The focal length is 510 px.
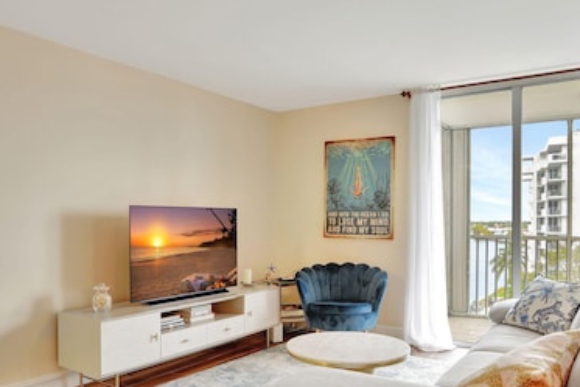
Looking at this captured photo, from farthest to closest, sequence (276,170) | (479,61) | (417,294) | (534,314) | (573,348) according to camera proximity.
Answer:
1. (276,170)
2. (417,294)
3. (479,61)
4. (534,314)
5. (573,348)

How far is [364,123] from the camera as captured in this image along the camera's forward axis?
17.2ft

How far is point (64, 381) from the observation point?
137 inches

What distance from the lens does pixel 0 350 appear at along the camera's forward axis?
3145mm

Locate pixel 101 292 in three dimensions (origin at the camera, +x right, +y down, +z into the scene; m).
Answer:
(-1.31, 0.69, 3.48)

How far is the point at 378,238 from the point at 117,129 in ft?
8.87

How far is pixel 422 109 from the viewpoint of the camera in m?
4.81

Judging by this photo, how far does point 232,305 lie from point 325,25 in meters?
2.52

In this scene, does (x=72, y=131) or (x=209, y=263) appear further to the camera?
(x=209, y=263)

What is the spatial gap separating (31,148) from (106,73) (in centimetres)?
86

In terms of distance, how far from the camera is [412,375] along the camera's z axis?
152 inches

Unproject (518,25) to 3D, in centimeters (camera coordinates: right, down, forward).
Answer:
(144, -106, 327)

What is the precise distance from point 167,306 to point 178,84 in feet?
6.47

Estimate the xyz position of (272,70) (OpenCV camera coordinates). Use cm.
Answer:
(-14, -101, 421)

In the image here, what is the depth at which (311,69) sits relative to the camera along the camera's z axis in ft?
13.7

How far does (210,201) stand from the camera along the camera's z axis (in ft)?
15.8

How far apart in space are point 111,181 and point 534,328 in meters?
3.14

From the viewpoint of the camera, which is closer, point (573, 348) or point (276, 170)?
point (573, 348)

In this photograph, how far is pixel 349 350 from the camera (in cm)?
288

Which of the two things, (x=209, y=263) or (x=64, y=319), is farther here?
(x=209, y=263)

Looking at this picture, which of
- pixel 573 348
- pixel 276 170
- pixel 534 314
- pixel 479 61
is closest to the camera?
pixel 573 348

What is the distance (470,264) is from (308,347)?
2937mm

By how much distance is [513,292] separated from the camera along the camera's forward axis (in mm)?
4504
